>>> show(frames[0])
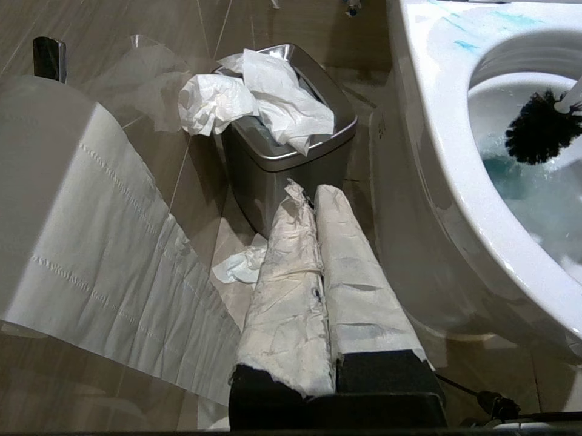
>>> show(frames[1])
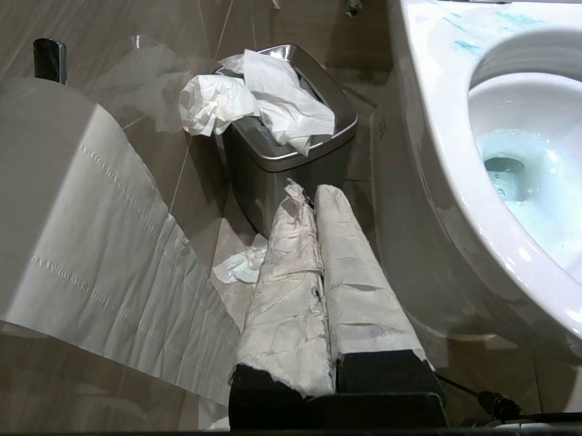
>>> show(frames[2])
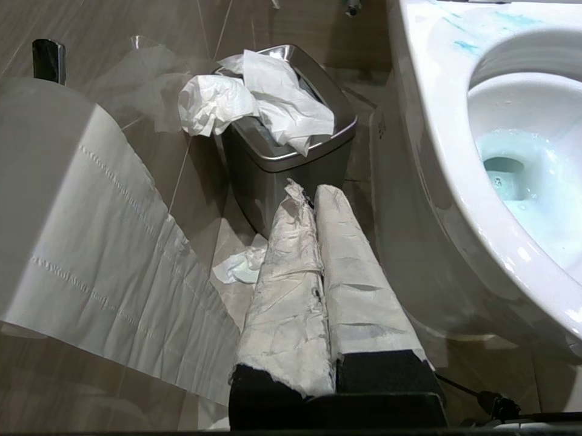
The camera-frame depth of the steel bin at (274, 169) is 57.4 centimetres.
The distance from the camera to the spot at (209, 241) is 77.1 centimetres.
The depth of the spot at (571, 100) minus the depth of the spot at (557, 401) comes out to -10.7 centimetres.
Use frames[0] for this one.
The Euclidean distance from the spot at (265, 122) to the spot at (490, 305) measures 38.8 centimetres.
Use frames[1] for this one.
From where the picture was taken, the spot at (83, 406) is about 34.2 centimetres away.
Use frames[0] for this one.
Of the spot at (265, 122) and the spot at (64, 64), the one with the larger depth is the spot at (265, 122).
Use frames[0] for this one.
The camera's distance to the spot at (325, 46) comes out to 103.2 centimetres.
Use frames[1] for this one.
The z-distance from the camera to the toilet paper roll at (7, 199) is 14.6 centimetres.
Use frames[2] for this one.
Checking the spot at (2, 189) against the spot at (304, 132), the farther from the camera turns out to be the spot at (304, 132).
